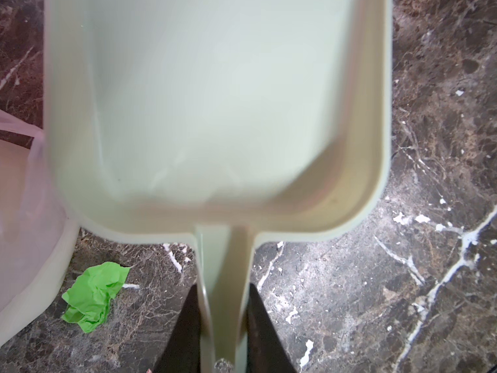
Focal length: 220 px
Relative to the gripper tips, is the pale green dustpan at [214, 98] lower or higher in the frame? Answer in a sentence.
The pale green dustpan at [214, 98] is higher in the frame.
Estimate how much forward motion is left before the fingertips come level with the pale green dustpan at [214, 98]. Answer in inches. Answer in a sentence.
The along-axis distance from the fingertips to the pale green dustpan at [214, 98] works out to 1.4 in.
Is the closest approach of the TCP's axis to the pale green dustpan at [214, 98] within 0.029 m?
nope
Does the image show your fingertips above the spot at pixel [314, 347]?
Yep.
